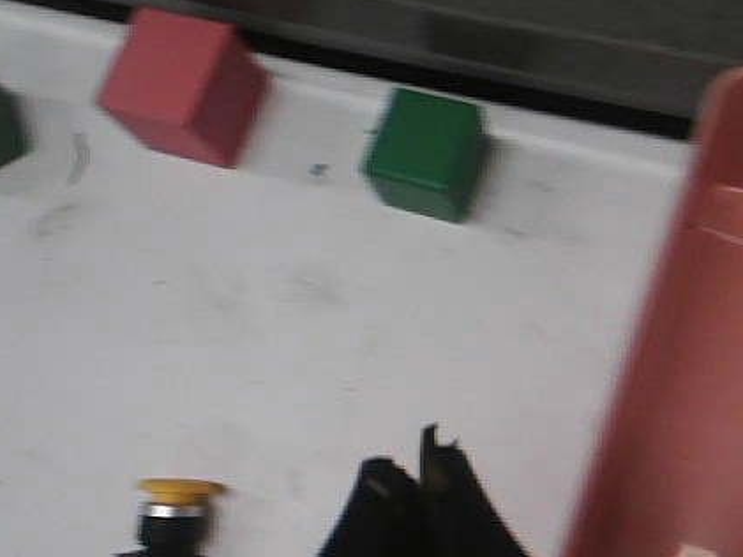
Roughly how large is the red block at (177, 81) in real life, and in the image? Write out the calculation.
True size ≈ 7.9 cm
Edges: (117, 56), (255, 114)
Size in the image = √((255 − 117)² + (114 − 56)²) = 150 px
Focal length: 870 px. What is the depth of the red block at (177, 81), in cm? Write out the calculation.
Distance = focal length × true size / size in the image = 870 × 7.9 / 150 = 45.8 cm
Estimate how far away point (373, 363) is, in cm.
45.2
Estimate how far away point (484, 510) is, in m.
0.095
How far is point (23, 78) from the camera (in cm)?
54.9
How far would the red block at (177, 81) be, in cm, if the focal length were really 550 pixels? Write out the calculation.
Distance = focal length × true size / size in the image = 550 × 7.9 / 150 = 29.0 cm
